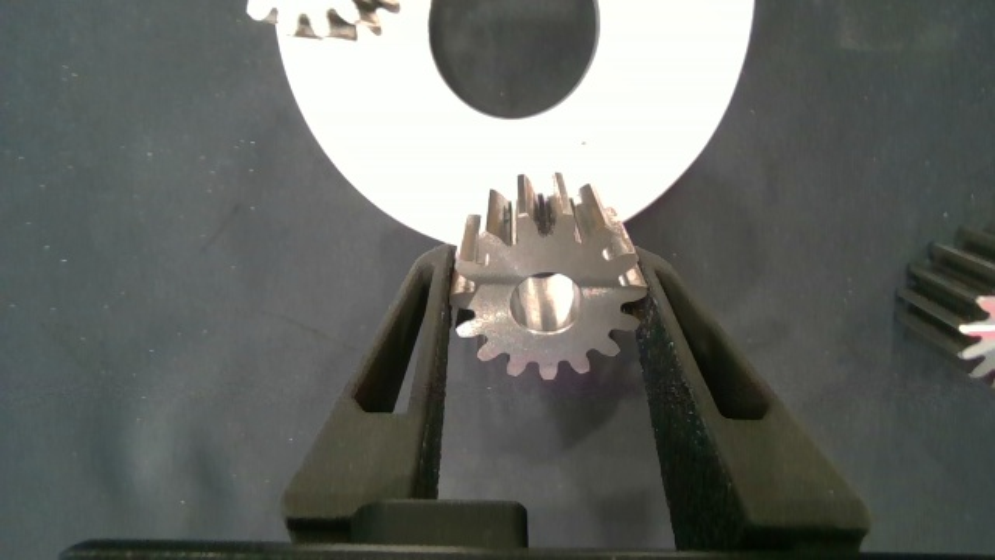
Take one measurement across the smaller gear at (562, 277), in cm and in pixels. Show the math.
True size ≈ 4.0 cm
Opposite edges: (455, 263), (645, 289)
Apparent size = sqrt((645 - 455)^2 + (289 - 263)^2) = 192 px
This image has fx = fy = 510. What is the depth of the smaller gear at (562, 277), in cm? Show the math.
Distance = focal length * true size / apparent size = 510 * 4.0 / 192 = 10.6 cm
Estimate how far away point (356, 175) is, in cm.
16.6
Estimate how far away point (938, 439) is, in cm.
22.2
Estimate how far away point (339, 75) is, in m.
0.154
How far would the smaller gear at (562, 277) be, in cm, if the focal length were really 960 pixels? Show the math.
Distance = focal length * true size / apparent size = 960 * 4.0 / 192 = 20.0 cm
